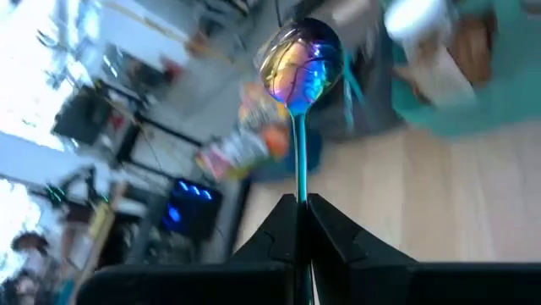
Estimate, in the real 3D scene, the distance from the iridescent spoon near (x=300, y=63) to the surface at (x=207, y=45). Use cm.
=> Approximately 476.3 centimetres.
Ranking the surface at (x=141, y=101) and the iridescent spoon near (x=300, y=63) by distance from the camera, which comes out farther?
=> The farther one is the surface at (x=141, y=101).
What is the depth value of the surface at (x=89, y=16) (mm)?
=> Roughly 3614 millimetres from the viewpoint.
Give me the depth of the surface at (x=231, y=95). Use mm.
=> That's 3651 millimetres.
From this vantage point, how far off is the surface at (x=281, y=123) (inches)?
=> I'd say 16.6 inches.
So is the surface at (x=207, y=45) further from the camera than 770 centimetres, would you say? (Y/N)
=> N.
